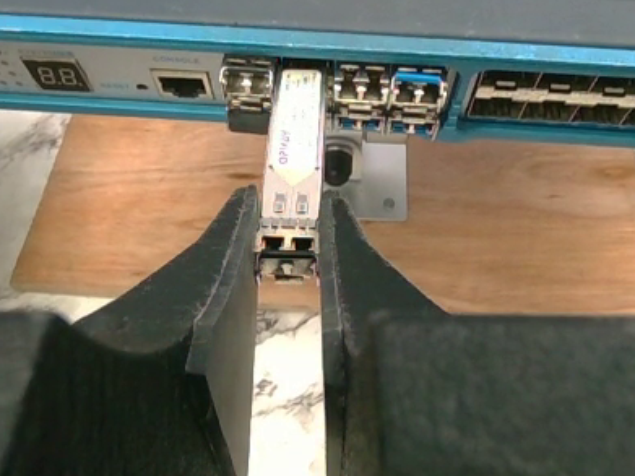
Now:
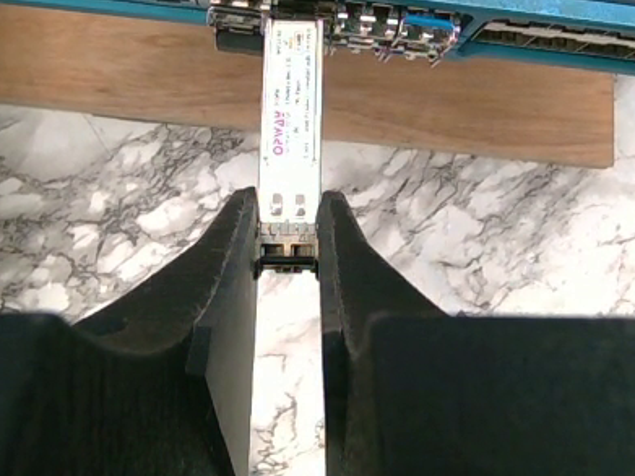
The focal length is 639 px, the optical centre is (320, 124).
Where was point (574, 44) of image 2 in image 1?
[565, 110]
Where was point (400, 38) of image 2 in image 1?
[393, 98]
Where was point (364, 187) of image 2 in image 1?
hidden
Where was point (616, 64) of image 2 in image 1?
[614, 135]
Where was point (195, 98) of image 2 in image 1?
hidden
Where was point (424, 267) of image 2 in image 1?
hidden
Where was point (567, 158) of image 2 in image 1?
hidden
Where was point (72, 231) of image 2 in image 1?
hidden
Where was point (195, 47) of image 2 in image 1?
hidden
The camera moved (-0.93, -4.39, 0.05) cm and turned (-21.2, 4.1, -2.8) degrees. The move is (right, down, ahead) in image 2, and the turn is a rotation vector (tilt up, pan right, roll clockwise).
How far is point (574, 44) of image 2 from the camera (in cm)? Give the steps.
In image 1: (565, 110)
Lens distortion: small
Corrected for the turn = (565, 110) rotated by (21.2, -4.1, 2.8) degrees = (536, -124)
Shift in y = -124 - 44 = -168 px
Pixels from centre = -124 - 124 = -248 px
Depth = (focal length * move down - pixels from centre * move ahead) / shift = (639 * (-4.39) - (-248) * 0.05) / (-168) = (-2805.21 - (-12.4)) / (-168) = -2792.81 / (-168) = 16.6 cm
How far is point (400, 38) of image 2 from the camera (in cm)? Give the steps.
In image 1: (393, 98)
Lens distortion: small
Corrected for the turn = (393, 98) rotated by (21.2, -4.1, 2.8) degrees = (358, -150)
Shift in y = -150 - 38 = -188 px
Pixels from centre = -150 - 124 = -274 px
Depth = (focal length * move down - pixels from centre * move ahead) / shift = (639 * (-4.39) - (-274) * 0.05) / (-188) = (-2805.21 - (-13.7)) / (-188) = -2791.51 / (-188) = 14.8 cm
